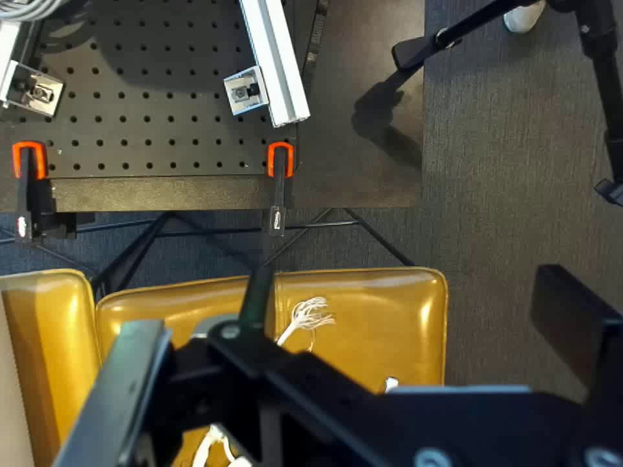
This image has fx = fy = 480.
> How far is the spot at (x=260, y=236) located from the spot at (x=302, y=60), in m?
approx. 0.847 meters
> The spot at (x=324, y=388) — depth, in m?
approx. 0.089 meters
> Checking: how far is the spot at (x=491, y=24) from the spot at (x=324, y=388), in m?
approx. 1.550 meters
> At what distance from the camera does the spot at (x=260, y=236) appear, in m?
approx. 1.383 meters
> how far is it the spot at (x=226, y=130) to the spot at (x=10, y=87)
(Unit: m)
approx. 0.229 meters
